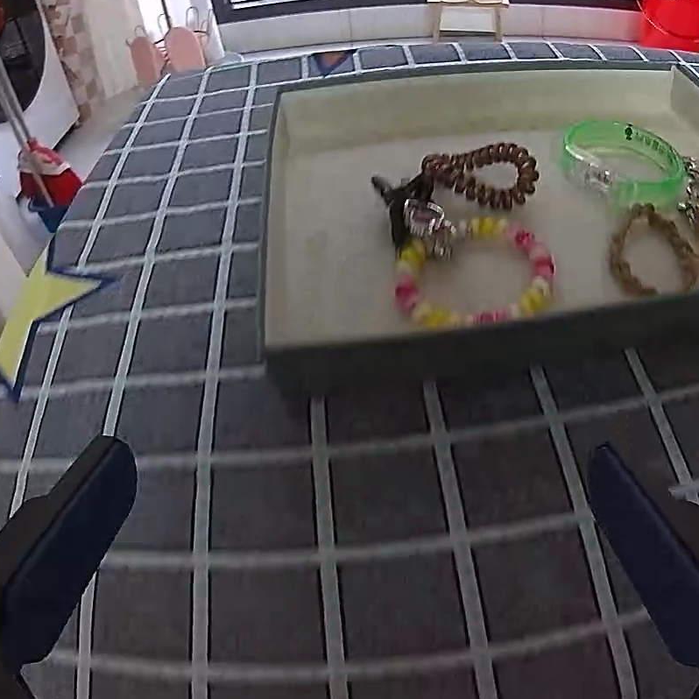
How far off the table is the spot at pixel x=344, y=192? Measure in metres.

0.000

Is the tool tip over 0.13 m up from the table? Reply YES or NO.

NO

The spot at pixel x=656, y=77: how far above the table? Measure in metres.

0.024

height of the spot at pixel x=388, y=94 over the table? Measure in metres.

0.020

